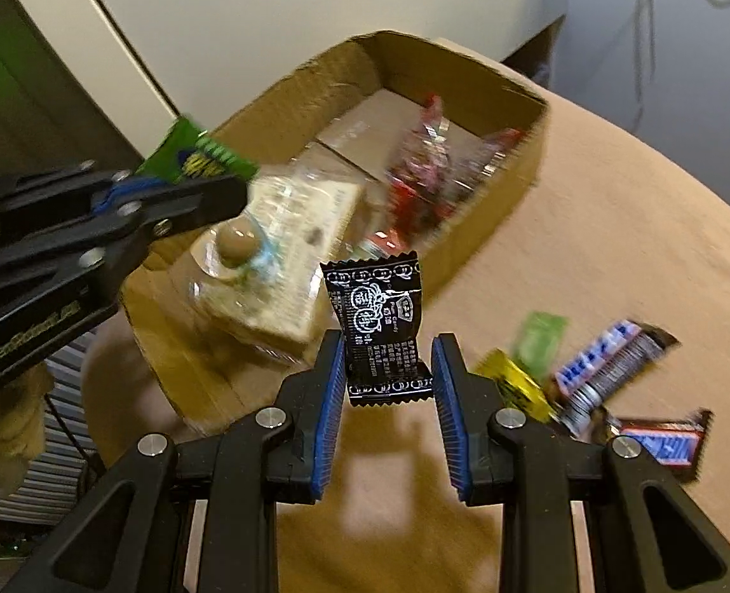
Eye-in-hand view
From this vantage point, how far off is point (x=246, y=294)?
20.9 centimeters
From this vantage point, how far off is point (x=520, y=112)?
20.5 centimeters
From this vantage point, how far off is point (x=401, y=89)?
28.8 centimeters
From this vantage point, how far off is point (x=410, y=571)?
16.9 centimeters
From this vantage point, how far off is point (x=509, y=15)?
41.2 centimeters
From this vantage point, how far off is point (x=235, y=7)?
21.3 centimeters
